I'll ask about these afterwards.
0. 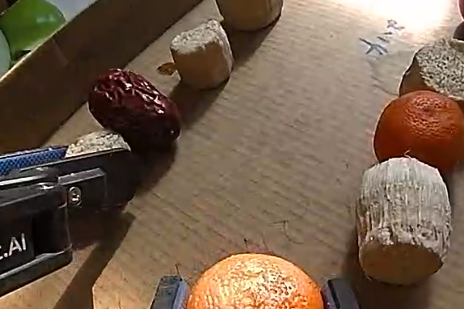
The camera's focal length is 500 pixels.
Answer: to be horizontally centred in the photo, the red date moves right.
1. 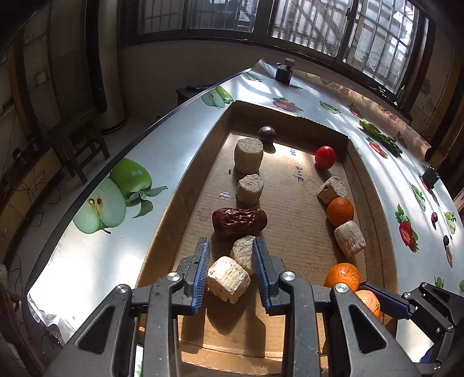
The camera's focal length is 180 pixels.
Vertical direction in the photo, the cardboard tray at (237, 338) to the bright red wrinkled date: up.
